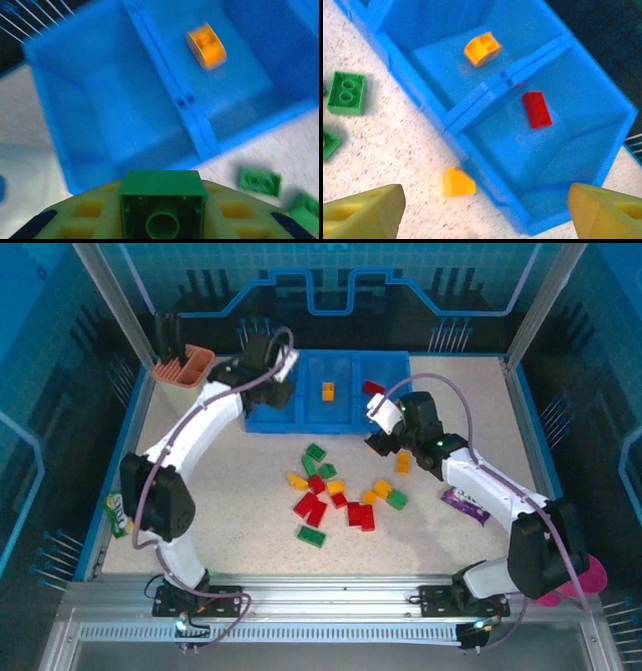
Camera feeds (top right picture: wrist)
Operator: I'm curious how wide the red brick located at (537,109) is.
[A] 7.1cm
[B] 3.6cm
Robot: [B]
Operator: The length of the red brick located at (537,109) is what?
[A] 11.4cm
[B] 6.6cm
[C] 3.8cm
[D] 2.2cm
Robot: [B]
